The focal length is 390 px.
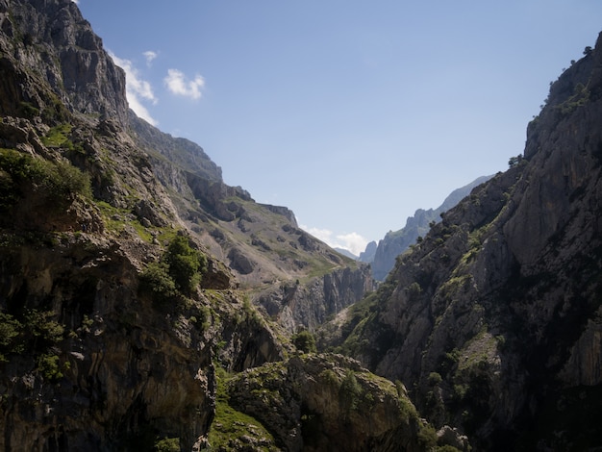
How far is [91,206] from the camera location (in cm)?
3972

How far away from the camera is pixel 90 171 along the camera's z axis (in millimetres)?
64125

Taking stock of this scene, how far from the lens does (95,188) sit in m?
63.2

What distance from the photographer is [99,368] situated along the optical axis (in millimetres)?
33312

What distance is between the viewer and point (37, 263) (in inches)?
1254

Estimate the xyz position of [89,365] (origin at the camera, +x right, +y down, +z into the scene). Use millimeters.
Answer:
(-17523, 11615, 32656)

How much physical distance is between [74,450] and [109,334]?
8839mm

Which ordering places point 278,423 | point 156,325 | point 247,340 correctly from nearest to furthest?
point 156,325 < point 278,423 < point 247,340

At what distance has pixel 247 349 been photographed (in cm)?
7138

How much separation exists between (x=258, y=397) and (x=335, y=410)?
10.3 m

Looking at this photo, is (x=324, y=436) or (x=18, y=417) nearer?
(x=18, y=417)

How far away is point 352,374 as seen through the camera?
165 feet

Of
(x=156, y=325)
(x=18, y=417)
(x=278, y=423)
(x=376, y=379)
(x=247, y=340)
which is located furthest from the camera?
(x=247, y=340)

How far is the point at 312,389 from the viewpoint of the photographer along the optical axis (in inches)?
1976

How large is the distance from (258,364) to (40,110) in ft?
209

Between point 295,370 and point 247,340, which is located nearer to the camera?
point 295,370

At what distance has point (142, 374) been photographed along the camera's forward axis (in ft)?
116

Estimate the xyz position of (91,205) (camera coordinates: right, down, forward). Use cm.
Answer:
(-2127, -210, 4000)

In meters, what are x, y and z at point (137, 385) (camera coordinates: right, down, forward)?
(-14.50, 14.07, 34.78)

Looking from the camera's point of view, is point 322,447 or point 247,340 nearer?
point 322,447

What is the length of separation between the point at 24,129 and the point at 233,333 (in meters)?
42.4

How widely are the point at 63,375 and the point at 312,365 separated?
29582 millimetres

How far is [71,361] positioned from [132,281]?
8.07 meters
